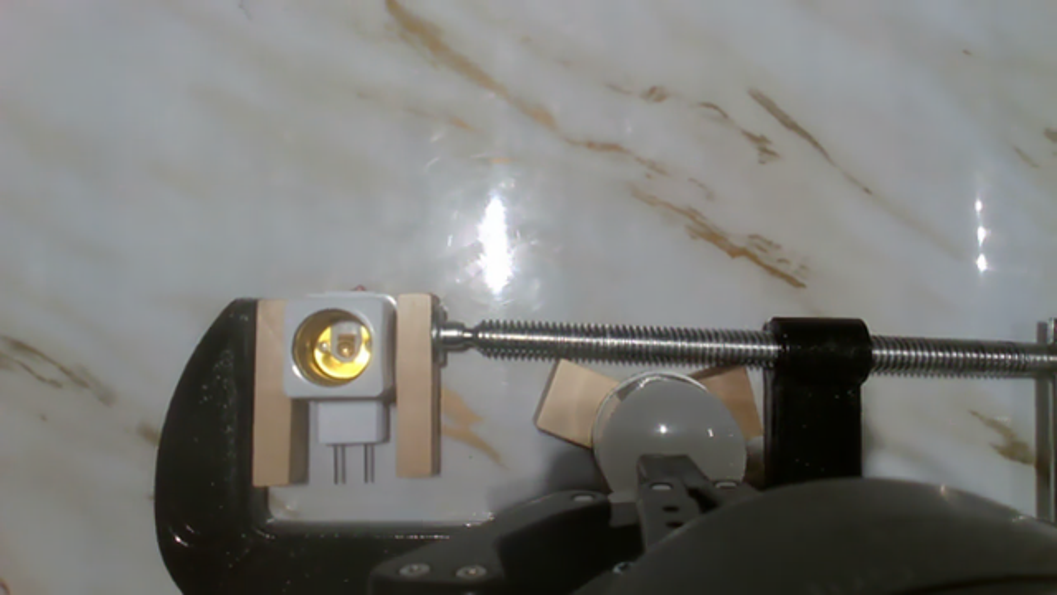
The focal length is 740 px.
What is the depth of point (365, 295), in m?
0.30
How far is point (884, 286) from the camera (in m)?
0.34
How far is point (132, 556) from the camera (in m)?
0.32
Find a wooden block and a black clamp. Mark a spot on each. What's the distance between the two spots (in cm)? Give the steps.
Wooden block: at (568, 402), depth ≈ 30.5 cm
Black clamp: at (195, 433), depth ≈ 31.3 cm
Gap in the image plane ≈ 15.6 cm
Depth gap = 31.3 − 30.5 = 0.8 cm
Straight-line distance = √(gap in the image plane² + depth gap²) = √(15.6² + 0.8²) = 15.6 cm
